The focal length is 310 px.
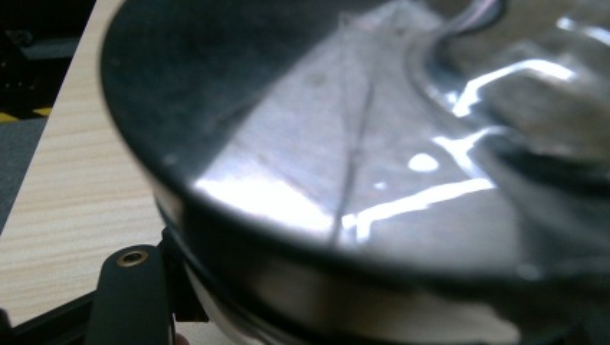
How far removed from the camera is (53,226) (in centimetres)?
12.9

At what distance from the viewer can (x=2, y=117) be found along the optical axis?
3.342ft

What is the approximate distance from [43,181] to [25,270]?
0.043m

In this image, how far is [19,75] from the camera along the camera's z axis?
1.098 meters

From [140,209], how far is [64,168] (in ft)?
0.199

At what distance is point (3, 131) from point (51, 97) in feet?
0.589

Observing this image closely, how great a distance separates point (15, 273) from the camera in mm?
117

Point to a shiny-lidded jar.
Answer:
[346, 164]

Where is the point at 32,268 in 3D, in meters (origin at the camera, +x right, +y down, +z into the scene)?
(-0.104, 0.036, 0.118)

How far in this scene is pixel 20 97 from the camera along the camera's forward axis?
106.0 cm

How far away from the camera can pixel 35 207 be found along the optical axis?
5.25 inches

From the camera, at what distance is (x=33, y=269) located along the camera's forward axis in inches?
4.62

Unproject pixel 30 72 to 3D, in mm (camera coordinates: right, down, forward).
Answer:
(-986, -361, 1115)

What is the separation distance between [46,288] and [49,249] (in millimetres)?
16

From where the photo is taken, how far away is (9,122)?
0.990 m
